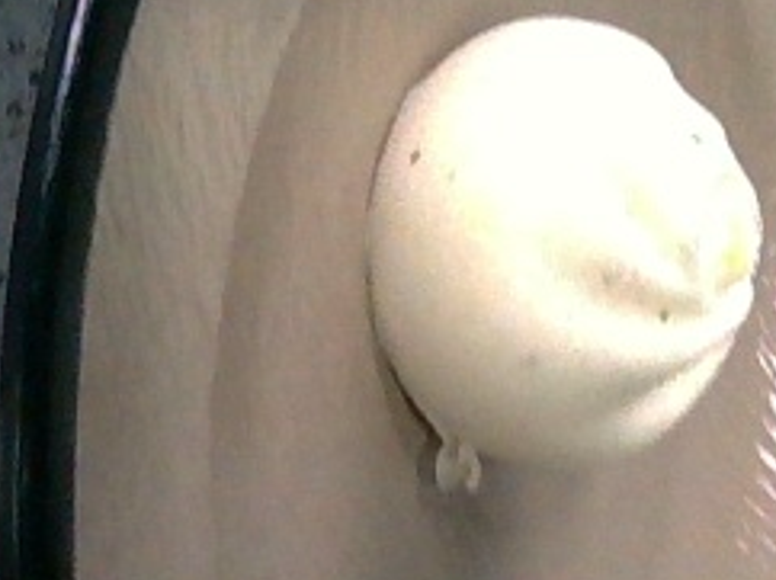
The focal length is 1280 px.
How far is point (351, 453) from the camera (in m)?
0.16
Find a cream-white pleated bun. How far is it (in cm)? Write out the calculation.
Pixel: (562, 213)
Edge pixels: (471, 40), (643, 448)
Span in the image = √((643 - 471)² + (448 - 40)²) = 443 px
Real span ≈ 5.4 cm
Depth = focal length · real span / span in the image = 1280 · 5.4 / 443 = 15.6 cm
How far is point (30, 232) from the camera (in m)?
0.09
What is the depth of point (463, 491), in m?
0.18
